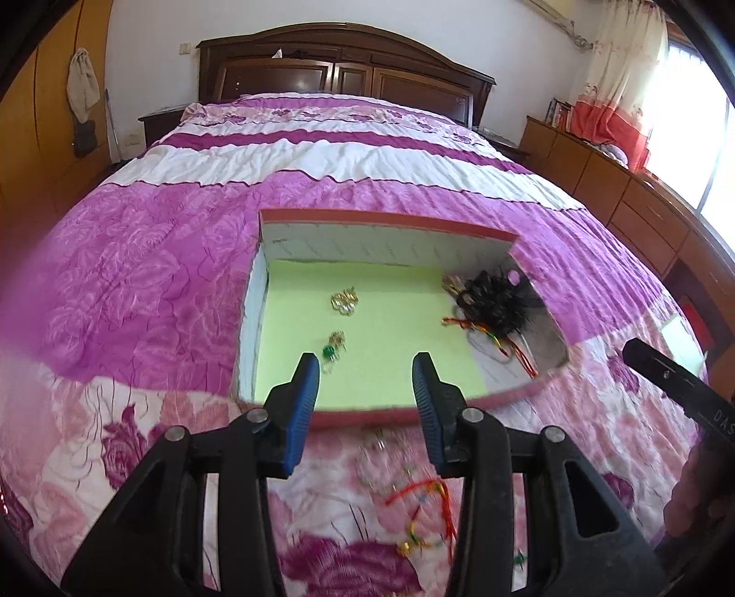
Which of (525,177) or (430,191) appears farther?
(525,177)

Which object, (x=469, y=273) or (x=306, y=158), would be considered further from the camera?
(x=306, y=158)

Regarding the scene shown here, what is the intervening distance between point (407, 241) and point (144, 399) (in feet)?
0.928

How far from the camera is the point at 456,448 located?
0.220 ft

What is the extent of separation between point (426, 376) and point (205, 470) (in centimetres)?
8.3

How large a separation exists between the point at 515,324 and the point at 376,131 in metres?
0.923

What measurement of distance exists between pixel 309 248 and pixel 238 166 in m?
0.386

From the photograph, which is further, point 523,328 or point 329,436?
point 523,328

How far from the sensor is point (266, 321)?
0.814 feet

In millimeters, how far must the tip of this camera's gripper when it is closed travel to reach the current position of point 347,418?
59

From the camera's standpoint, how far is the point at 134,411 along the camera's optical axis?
15.1 cm

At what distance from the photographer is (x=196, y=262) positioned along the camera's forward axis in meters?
0.272

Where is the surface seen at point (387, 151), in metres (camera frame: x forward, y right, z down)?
(0.697, 0.066, -0.384)

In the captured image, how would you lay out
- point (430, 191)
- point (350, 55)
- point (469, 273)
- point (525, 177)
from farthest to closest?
point (350, 55) > point (525, 177) > point (430, 191) > point (469, 273)

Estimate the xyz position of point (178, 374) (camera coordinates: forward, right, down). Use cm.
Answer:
(18.9, -15.2, 6.7)

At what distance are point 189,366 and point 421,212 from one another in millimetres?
388

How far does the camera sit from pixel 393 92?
1479 millimetres

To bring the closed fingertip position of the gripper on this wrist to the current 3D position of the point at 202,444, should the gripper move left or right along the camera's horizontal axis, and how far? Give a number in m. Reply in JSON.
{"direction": "left", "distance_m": 0.048}

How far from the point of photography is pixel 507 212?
0.543 m

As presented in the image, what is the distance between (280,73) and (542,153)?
1.960 m

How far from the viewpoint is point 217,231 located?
0.304 meters

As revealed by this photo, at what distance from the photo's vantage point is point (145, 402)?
163 mm

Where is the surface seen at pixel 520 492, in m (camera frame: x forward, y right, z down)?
(0.155, 0.125, 0.158)

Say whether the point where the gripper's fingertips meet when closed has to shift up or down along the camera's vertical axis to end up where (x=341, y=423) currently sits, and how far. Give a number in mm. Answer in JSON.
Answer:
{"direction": "down", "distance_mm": 52}

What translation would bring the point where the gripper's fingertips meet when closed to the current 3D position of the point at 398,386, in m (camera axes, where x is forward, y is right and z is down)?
(0.092, 0.030, 0.042)

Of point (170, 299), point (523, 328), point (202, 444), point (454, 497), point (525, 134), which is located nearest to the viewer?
point (202, 444)

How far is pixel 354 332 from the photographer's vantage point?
256 millimetres
